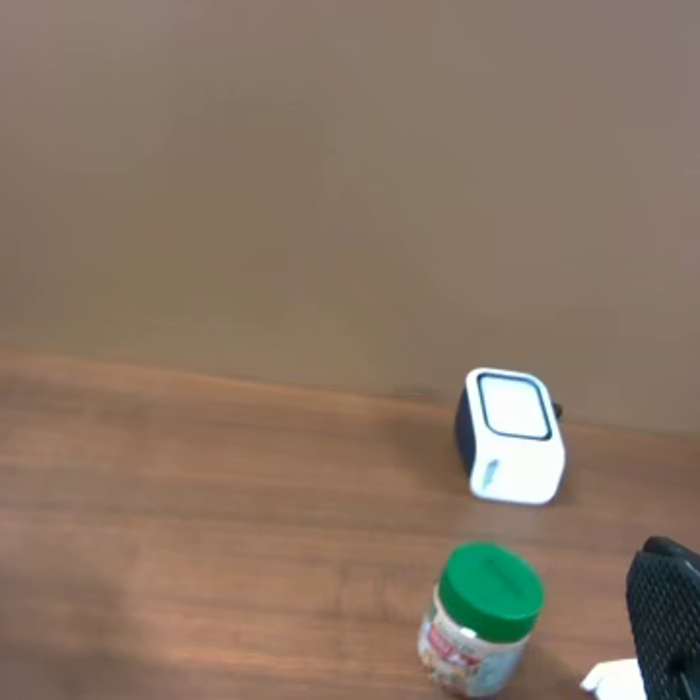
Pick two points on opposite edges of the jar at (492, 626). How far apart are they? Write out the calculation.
Actual size: about 6.2 cm
Edges: (433, 601), (526, 640)
Size in pixels = sqrt((526 - 433)^2 + (640 - 601)^2) = 101 px
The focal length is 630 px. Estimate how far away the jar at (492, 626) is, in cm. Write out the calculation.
Depth = focal length * actual size / size in pixels = 630 * 6.2 / 101 = 38.7 cm
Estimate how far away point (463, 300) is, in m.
0.711
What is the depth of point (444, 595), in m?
0.419
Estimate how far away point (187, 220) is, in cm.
66.8
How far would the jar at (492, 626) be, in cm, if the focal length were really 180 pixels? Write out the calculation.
Depth = focal length * actual size / size in pixels = 180 * 6.2 / 101 = 11.0 cm
